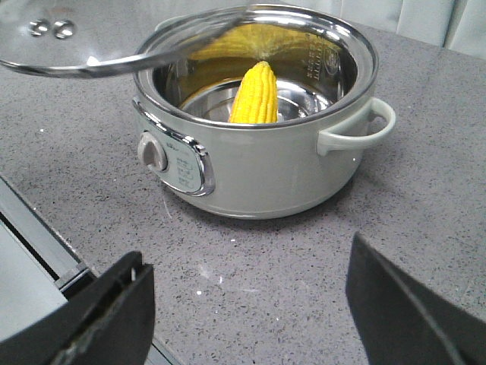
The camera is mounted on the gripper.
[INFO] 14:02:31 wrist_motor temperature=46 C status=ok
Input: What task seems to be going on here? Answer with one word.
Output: Cooking
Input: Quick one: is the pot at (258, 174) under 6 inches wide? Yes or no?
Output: no
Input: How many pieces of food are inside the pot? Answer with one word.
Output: One
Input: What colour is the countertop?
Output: Speckled grey
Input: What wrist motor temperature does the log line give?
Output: The log line gives a wrist motor temperature of 46 C.
